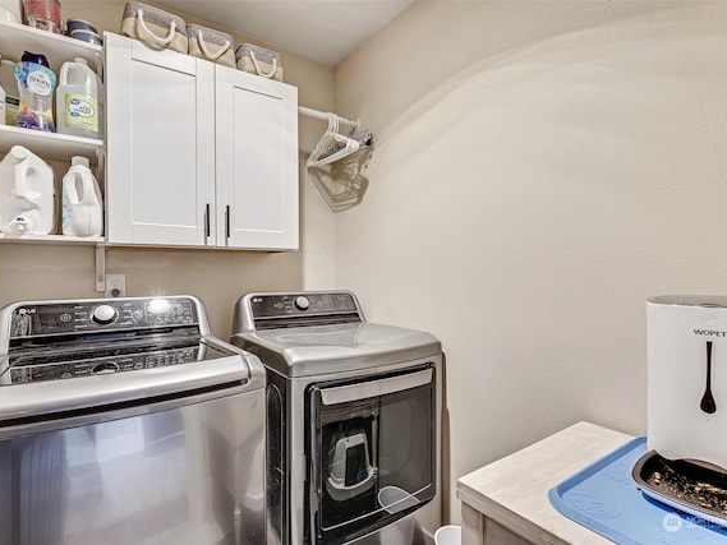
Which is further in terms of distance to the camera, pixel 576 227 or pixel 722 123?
pixel 576 227

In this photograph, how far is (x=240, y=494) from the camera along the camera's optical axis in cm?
116

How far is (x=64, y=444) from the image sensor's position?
0.89m

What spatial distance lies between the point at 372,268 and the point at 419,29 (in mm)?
1236

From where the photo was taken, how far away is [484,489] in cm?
84

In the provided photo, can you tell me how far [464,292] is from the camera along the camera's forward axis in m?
1.68

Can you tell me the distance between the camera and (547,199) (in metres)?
1.38

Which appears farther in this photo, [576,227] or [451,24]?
[451,24]

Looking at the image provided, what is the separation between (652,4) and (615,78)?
192mm

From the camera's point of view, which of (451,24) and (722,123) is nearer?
(722,123)

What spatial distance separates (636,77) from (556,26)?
365mm

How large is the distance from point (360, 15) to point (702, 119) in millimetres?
1644

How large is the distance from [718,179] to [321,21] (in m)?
1.90

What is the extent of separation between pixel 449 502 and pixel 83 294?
75.5 inches

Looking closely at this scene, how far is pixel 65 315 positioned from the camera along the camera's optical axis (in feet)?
4.48

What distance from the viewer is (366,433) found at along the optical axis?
4.95 ft

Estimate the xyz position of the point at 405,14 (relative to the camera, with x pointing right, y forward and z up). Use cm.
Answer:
(21, 198, 133)

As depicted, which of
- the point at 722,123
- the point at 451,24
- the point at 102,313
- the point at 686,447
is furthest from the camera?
the point at 451,24

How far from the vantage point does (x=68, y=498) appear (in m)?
0.89

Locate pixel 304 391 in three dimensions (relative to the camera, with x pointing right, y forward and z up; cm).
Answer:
(-21, 131, -41)

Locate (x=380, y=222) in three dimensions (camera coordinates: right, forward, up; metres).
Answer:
(0.09, 2.14, 0.28)

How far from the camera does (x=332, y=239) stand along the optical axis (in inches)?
99.0

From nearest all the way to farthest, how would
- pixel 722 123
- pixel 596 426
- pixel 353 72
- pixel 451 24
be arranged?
pixel 722 123 < pixel 596 426 < pixel 451 24 < pixel 353 72
